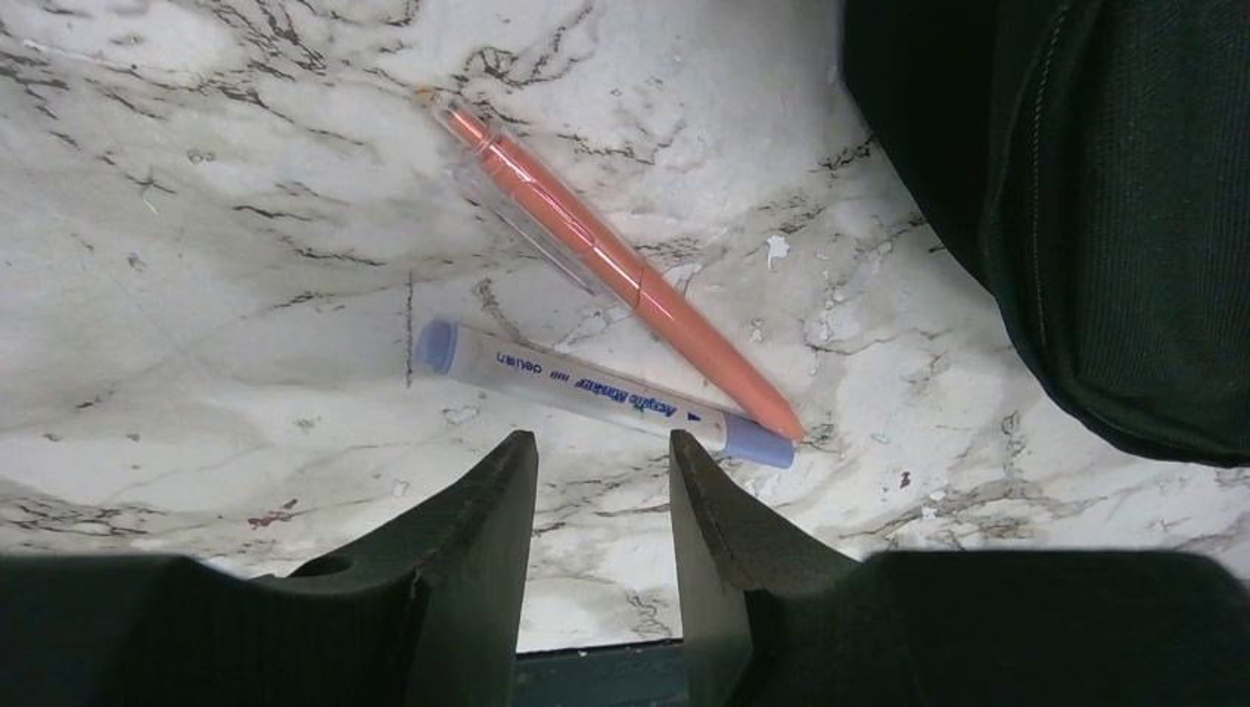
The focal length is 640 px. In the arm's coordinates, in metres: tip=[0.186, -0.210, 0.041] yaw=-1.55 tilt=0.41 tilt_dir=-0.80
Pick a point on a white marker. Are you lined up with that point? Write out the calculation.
White marker: pixel (590, 391)
Spot straight below the gripper: (578, 390)
Error right in the picture: about 0.004 m
Error up in the picture: about -0.002 m
Picture right, in the arm's axes = (cos(yaw), sin(yaw)) = (cos(-1.55), sin(-1.55)) = (0.021, -1.000)
Picture up, in the arm's axes = (-sin(yaw), cos(yaw)) = (1.000, 0.021)
Move = error right * picture right + error up * picture up = 0.004 * (0.021, -1.000) + (-0.002) * (1.000, 0.021) = (-0.002, -0.004) m
New position = tip + move = (0.186, -0.210) + (-0.002, -0.004) = (0.184, -0.214) m
Length of the move = sqrt((-0.002)^2 + (-0.004)^2) = 0.004 m
Lined up (within 0.02 m)? 0.004 < 0.02, so yes
